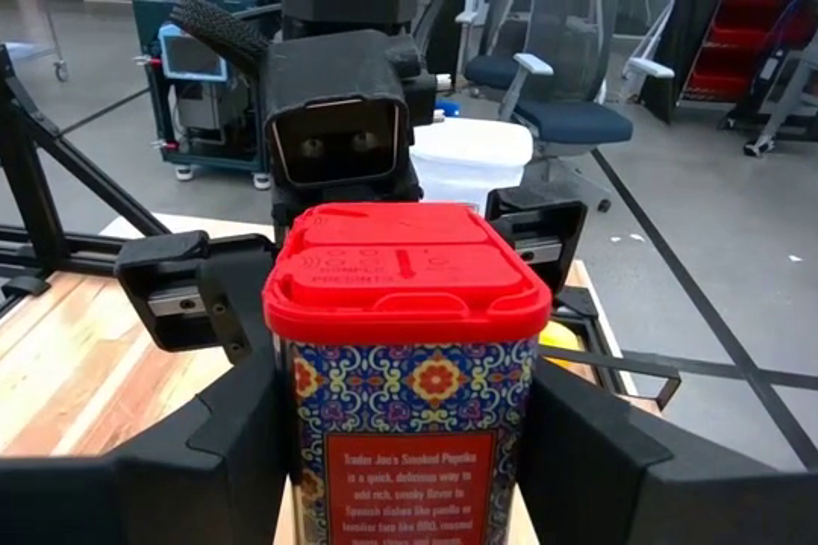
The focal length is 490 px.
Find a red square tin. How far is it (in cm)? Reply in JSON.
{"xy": [408, 303], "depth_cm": 7.4}
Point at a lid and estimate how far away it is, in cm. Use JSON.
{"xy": [399, 273], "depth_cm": 7.9}
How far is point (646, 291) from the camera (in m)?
2.020
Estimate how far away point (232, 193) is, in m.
2.570
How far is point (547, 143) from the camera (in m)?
2.446
